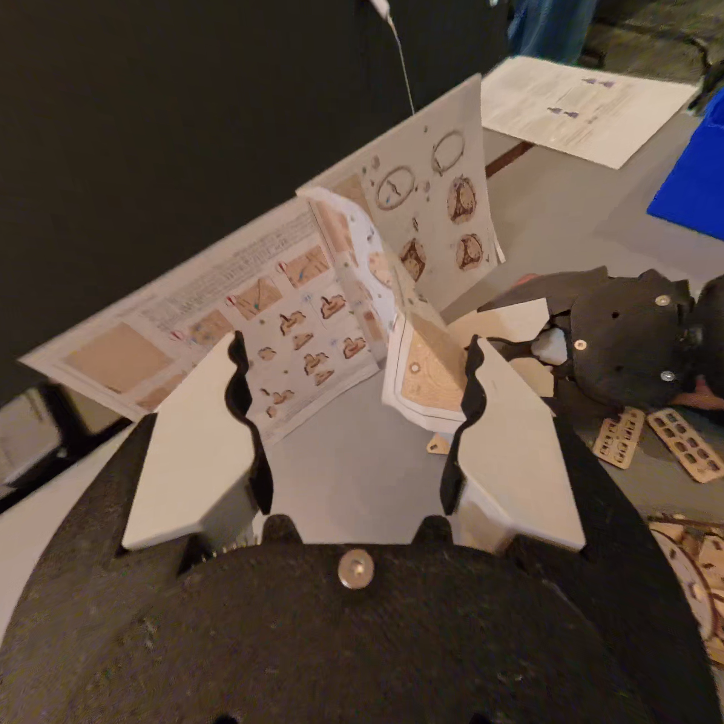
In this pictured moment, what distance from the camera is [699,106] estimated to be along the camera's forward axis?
4.963ft

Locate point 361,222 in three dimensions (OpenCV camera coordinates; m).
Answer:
(0.000, -0.078, 0.170)

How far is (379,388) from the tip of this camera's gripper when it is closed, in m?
0.146

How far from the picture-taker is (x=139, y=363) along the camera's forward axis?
18.6 cm

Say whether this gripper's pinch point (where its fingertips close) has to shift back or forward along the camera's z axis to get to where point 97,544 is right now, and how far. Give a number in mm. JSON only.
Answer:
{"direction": "back", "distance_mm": 96}

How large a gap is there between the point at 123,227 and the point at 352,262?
0.439ft

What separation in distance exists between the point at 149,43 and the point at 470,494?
0.783 ft

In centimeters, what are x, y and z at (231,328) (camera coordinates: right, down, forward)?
(-8.8, -2.2, 20.4)

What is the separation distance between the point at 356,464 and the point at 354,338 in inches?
4.29

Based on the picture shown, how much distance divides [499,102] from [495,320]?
499 millimetres

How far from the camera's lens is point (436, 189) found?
254 mm

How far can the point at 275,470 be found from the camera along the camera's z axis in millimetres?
271

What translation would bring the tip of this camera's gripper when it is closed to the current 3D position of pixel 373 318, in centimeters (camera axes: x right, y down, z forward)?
(1.0, -2.3, 10.8)

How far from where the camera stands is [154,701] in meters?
0.038

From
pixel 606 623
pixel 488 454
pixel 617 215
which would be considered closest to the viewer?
pixel 606 623

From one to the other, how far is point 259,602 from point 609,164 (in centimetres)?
55.4

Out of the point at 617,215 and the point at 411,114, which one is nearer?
the point at 411,114

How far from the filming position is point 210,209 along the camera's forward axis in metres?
0.186

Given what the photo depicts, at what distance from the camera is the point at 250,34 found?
167 millimetres

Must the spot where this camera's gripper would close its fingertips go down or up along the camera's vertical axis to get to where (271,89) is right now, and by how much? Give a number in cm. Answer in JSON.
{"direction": "up", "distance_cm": 14.8}

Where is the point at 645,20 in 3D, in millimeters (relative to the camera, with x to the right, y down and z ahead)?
(1845, -2220, 1975)

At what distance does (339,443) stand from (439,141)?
0.855 ft

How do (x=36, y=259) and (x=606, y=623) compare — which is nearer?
(x=606, y=623)

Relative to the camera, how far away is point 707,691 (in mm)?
42

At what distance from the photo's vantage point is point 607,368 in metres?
0.172

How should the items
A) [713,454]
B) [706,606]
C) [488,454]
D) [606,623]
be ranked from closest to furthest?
[606,623], [488,454], [706,606], [713,454]
